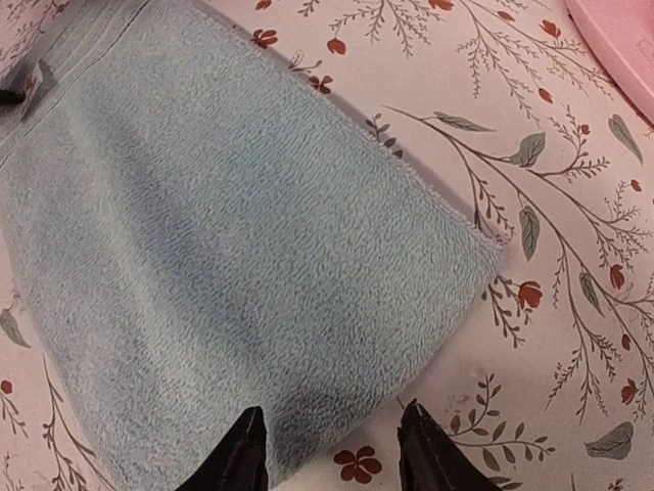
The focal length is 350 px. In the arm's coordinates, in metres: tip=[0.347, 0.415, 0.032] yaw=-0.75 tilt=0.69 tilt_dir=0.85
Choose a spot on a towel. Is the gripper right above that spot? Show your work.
Towel: pixel (226, 253)
Going straight down, the gripper lands at: (335, 405)
Error right in the picture: about -0.040 m
Error up in the picture: about 0.057 m
Picture right, in the arm's axes = (cos(yaw), sin(yaw)) = (cos(-0.75), sin(-0.75)) = (0.732, -0.682)
Picture up, in the arm's axes = (-sin(yaw), cos(yaw)) = (0.682, 0.732)
Move = error right * picture right + error up * picture up = -0.040 * (0.732, -0.682) + 0.057 * (0.682, 0.732) = (0.010, 0.069) m
Target = tip + move = (0.347, 0.415) + (0.010, 0.069) = (0.357, 0.484) m
Distance to move = sqrt(0.010^2 + 0.069^2) = 0.070 m
Lined up (within 0.02 m)? 0.070 >= 0.02, so no
